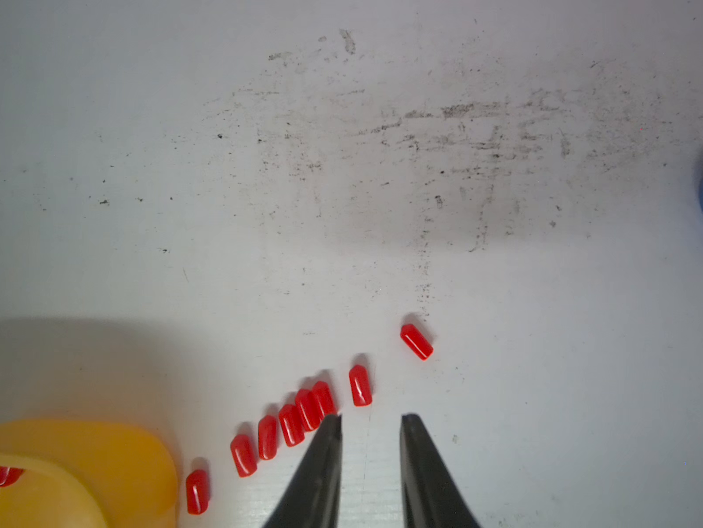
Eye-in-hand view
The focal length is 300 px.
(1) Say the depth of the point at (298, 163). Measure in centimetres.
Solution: about 21.5 centimetres
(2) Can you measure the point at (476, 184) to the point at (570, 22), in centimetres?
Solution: about 13.6 centimetres
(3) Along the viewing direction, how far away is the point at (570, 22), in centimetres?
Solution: about 21.0 centimetres
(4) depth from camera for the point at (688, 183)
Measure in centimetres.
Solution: about 19.6 centimetres
